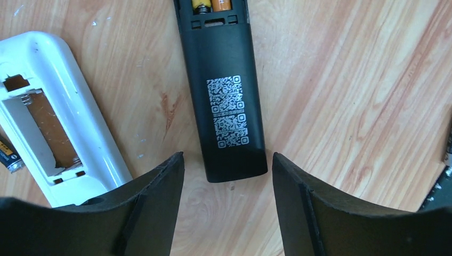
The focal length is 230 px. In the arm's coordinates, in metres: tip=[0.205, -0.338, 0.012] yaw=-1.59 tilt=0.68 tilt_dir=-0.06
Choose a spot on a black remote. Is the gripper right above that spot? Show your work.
Black remote: at (226, 96)
Spot straight below the gripper: (228, 157)
Offset right in the image ~ -0.002 m
Offset up in the image ~ 0.040 m
Image right, in the arm's axes = (cos(yaw), sin(yaw)) = (cos(-1.59), sin(-1.59)) = (-0.019, -1.000)
Image up, in the arm's axes = (-sin(yaw), cos(yaw)) = (1.000, -0.019)
Move = offset right * image right + offset up * image up = -0.002 * (-0.019, -1.000) + 0.040 * (1.000, -0.019) = (0.040, 0.001) m
Goal = tip + move = (0.205, -0.338) + (0.040, 0.001) = (0.245, -0.337) m
Length of the move = sqrt(0.040**2 + 0.001**2) = 0.040 m
Lined up (within 0.02 m)? 0.040 >= 0.02, so no
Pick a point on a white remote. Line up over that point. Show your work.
White remote: at (58, 117)
Spot straight below the gripper: (228, 157)
Offset right in the image ~ -0.091 m
Offset up in the image ~ 0.028 m
Image right, in the arm's axes = (cos(yaw), sin(yaw)) = (cos(-1.59), sin(-1.59)) = (-0.019, -1.000)
Image up, in the arm's axes = (-sin(yaw), cos(yaw)) = (1.000, -0.019)
Move = offset right * image right + offset up * image up = -0.091 * (-0.019, -1.000) + 0.028 * (1.000, -0.019) = (0.030, 0.090) m
Goal = tip + move = (0.205, -0.338) + (0.030, 0.090) = (0.235, -0.248) m
Length of the move = sqrt(0.030**2 + 0.090**2) = 0.095 m
Lined up to begin with (within 0.02 m)? 0.095 >= 0.02, so no
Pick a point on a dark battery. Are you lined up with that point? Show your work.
Dark battery: at (7, 158)
Spot straight below the gripper: (228, 157)
Offset right in the image ~ -0.132 m
Offset up in the image ~ 0.001 m
Image right, in the arm's axes = (cos(yaw), sin(yaw)) = (cos(-1.59), sin(-1.59)) = (-0.019, -1.000)
Image up, in the arm's axes = (-sin(yaw), cos(yaw)) = (1.000, -0.019)
Move = offset right * image right + offset up * image up = -0.132 * (-0.019, -1.000) + 0.001 * (1.000, -0.019) = (0.004, 0.132) m
Goal = tip + move = (0.205, -0.338) + (0.004, 0.132) = (0.209, -0.206) m
Length of the move = sqrt(0.004**2 + 0.132**2) = 0.132 m
Lined up (within 0.02 m)? 0.132 >= 0.02, so no
